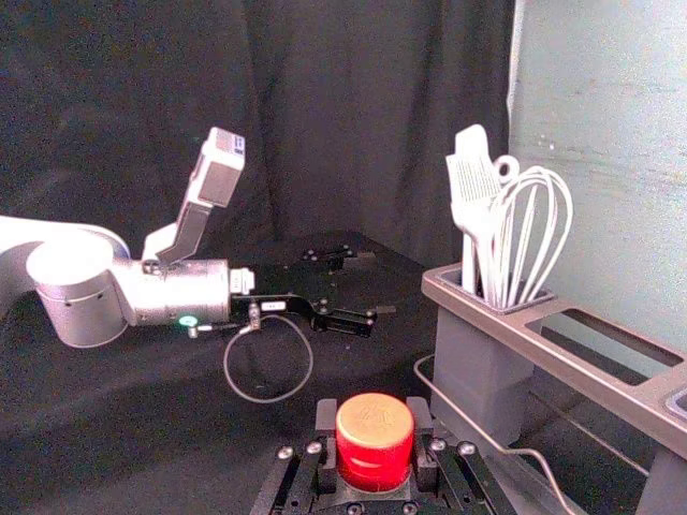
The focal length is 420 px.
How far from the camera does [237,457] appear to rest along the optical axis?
35.0cm

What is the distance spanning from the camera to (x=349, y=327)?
0.387 m

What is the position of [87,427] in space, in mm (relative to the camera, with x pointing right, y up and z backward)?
(-234, -155, -384)

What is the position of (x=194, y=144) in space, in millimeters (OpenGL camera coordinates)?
(-251, 194, -714)

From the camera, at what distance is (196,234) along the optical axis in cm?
31.5

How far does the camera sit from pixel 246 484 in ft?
1.071

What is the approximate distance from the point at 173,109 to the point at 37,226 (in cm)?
40.6

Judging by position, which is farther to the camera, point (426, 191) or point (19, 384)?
point (426, 191)

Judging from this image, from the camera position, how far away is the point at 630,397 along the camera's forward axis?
0.593 feet

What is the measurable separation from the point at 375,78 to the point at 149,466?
27.72 inches

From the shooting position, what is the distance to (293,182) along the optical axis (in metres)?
0.819

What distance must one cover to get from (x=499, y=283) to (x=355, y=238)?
61.3 cm

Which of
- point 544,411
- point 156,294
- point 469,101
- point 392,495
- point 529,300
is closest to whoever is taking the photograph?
point 392,495

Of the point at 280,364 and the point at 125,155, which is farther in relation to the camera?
the point at 125,155

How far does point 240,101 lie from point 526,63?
21.42 inches

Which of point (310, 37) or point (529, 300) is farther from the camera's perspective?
point (310, 37)

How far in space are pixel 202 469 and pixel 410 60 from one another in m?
0.733

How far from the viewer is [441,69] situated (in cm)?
80.6

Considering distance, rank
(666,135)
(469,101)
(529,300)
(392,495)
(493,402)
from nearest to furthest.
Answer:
1. (392,495)
2. (529,300)
3. (493,402)
4. (666,135)
5. (469,101)

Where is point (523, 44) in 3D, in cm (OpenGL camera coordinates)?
(34.5, 41.0, -80.1)

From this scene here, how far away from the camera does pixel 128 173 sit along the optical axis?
0.699 meters

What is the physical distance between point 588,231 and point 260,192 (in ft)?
2.005

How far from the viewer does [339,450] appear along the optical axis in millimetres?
130
